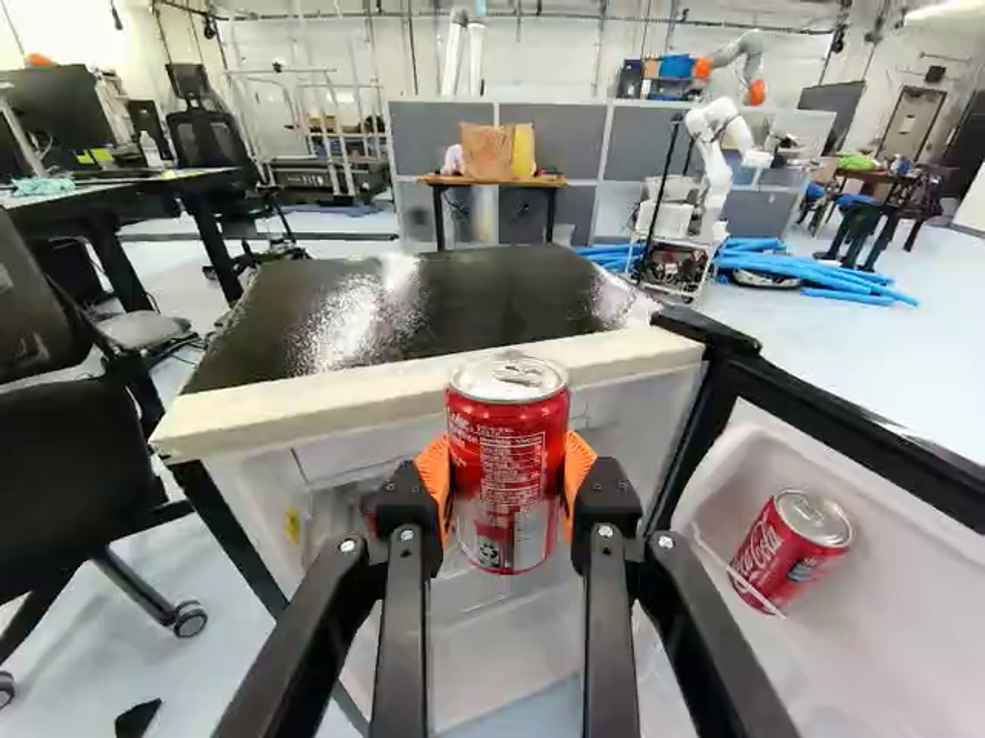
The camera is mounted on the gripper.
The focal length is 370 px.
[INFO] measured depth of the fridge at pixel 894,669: 9.5 in
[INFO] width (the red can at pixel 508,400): 1.9 in
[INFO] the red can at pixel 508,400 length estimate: 4.2 in
